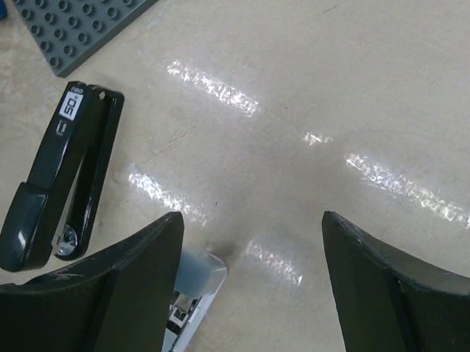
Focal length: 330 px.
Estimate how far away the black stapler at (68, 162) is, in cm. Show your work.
Physical size ≈ 14.0 cm
Edge pixels: (35, 268), (93, 85)
Size in the image = √((93 − 35)² + (268 − 85)²) = 192 px
Depth = focal length × physical size / size in the image = 330 × 14.0 / 192 = 24.1 cm
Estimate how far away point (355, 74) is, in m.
0.228
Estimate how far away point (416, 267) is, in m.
0.082
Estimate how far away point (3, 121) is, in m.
0.290
